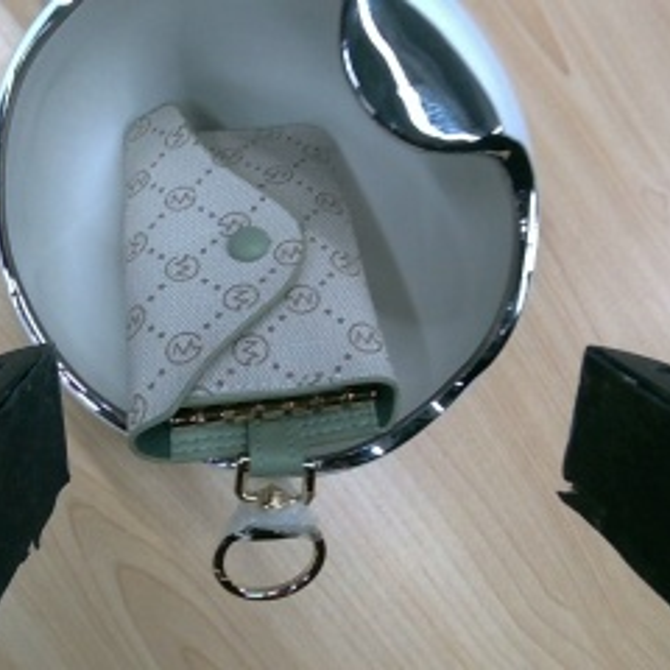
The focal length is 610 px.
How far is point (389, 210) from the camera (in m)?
0.17
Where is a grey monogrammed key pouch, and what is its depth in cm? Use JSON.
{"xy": [263, 383], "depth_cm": 13.5}
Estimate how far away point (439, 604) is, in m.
0.24
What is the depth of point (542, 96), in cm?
26.3
